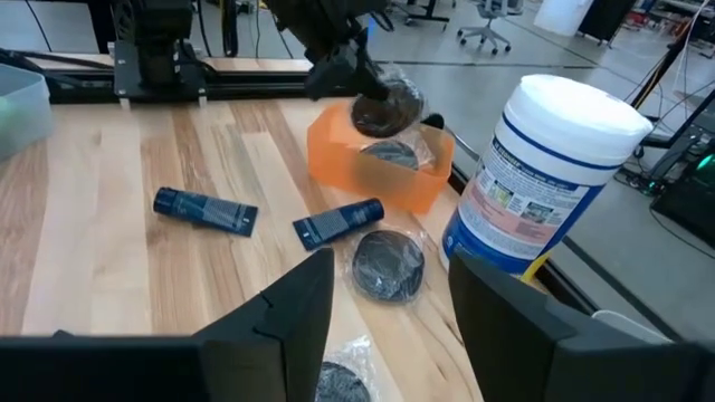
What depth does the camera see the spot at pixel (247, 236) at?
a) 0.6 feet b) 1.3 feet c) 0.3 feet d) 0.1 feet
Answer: b
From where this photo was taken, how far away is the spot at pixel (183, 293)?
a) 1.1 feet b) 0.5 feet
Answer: a
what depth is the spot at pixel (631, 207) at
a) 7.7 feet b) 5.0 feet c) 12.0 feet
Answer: a
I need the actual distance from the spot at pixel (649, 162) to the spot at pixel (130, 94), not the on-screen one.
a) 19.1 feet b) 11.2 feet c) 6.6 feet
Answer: b
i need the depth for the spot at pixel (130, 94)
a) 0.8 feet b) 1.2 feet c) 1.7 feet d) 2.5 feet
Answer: c
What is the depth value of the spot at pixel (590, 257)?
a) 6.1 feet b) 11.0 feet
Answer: a
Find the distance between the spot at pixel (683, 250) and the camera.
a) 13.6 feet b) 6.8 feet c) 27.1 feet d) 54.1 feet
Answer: b
